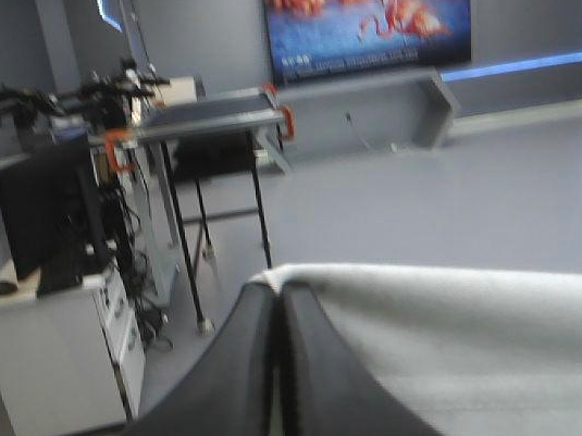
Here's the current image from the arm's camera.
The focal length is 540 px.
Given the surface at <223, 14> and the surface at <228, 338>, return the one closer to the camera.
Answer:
The surface at <228, 338>
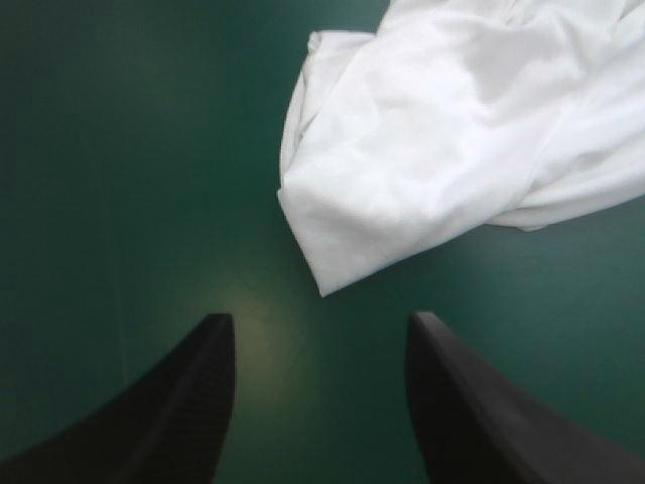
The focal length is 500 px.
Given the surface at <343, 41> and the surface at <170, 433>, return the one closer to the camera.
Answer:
The surface at <170, 433>
